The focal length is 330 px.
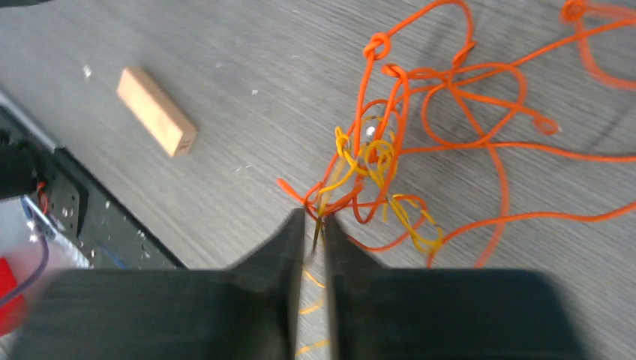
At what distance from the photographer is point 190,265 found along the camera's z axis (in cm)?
28.2

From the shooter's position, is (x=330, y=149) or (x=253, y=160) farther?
(x=253, y=160)

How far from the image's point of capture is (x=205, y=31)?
0.701 ft

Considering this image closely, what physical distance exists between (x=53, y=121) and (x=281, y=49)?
31.1 centimetres

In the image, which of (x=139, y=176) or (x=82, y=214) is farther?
(x=82, y=214)

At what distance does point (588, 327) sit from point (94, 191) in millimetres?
407

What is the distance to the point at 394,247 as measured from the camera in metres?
0.181

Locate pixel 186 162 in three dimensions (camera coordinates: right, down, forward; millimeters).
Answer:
(-105, -15, 253)

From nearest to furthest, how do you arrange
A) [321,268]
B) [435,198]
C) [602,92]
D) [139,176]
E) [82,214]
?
[602,92]
[435,198]
[321,268]
[139,176]
[82,214]

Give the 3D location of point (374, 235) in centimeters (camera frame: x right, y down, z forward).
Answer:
(3.1, 3.1, 18.6)

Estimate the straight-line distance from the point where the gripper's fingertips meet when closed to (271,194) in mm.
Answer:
74

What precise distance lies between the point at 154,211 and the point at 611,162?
0.312 m

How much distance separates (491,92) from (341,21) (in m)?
0.082

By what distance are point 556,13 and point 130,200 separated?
339 mm

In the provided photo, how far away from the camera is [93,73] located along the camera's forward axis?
0.289 meters

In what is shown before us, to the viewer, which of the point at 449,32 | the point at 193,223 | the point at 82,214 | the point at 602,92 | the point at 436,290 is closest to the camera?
the point at 436,290

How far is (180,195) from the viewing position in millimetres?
266

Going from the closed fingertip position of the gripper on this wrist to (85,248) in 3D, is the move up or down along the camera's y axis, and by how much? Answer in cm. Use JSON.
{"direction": "down", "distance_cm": 6.0}

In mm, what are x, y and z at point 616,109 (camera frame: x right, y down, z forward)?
(113, -27, 122)

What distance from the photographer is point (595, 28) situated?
0.120 m

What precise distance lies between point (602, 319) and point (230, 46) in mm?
241

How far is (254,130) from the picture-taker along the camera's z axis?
0.694 feet

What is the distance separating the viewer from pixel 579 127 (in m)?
0.129

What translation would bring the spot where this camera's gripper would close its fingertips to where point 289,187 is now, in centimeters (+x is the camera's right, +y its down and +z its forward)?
(-1.7, -1.3, 5.8)

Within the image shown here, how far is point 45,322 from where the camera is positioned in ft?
0.101

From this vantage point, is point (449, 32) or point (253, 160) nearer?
point (449, 32)

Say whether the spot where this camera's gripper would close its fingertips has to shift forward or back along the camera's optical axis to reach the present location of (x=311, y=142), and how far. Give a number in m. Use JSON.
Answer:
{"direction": "forward", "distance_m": 0.043}
